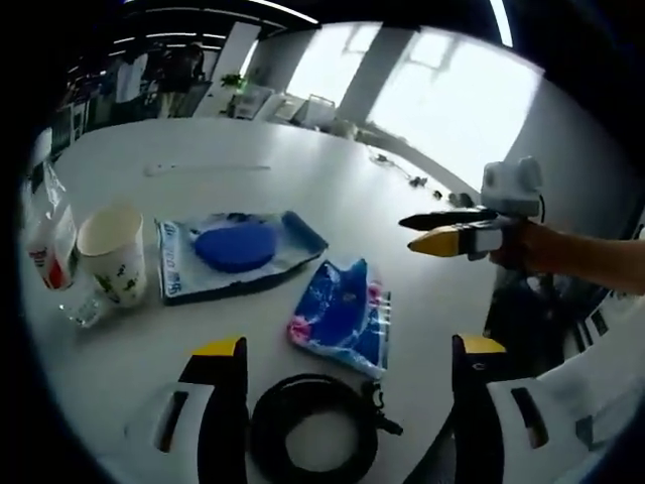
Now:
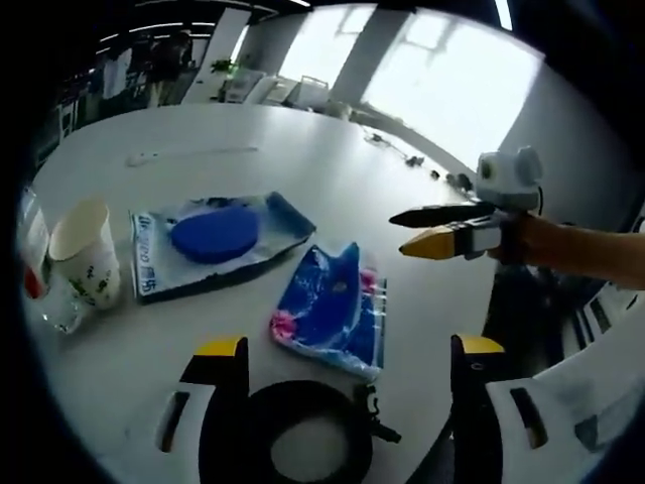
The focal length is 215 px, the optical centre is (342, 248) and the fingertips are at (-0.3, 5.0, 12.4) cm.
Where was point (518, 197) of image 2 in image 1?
[520, 204]
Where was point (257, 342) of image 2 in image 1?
[275, 342]
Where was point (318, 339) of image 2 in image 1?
[330, 341]
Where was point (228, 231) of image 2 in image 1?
[248, 244]
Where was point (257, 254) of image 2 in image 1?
[275, 266]
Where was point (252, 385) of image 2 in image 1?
[255, 384]
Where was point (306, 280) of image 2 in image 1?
[319, 291]
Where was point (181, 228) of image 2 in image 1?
[205, 239]
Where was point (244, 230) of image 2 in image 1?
[262, 244]
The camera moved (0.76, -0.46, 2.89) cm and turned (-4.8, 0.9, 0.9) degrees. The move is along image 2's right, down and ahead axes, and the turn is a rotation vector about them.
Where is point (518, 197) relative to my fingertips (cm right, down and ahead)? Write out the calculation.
Match in image 1: (520, 204)
Lens distortion: too large to triangulate
Estimated depth ~ 16.7 cm
Right of the camera ~ 18.8 cm
Down from the camera ~ -5.5 cm
Offset = (right, down, depth) - fingertips = (18.8, -5.5, 16.7) - (-0.3, 5.0, 12.4) = (19.1, -10.5, 4.3) cm
Would the fingertips close on that exact spot? no
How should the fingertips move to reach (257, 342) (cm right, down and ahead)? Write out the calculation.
Match in image 1: (275, 342)
Lens distortion: too large to triangulate
Estimated depth ~ 15.9 cm
Right of the camera ~ -7.2 cm
Down from the camera ~ 7.9 cm
Offset = (right, down, depth) - fingertips = (-7.2, 7.9, 15.9) - (-0.3, 5.0, 12.4) = (-6.9, 2.9, 3.5) cm
Would the fingertips close on that exact spot? no
